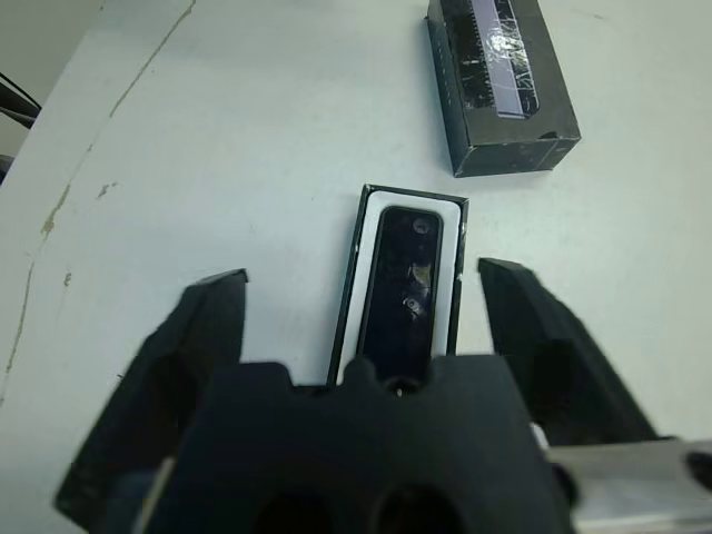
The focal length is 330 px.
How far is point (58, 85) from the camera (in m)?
0.19
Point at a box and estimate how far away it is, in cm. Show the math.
Location: (398, 314)
Edges: (345, 284), (458, 299)
Apparent size = √((458 - 345)² + (299 - 284)²) = 114 px
Real size ≈ 4.8 cm
Distance = focal length · real size / apparent size = 330 · 4.8 / 114 = 13.9 cm
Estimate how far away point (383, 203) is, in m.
0.15
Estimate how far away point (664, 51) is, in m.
0.20
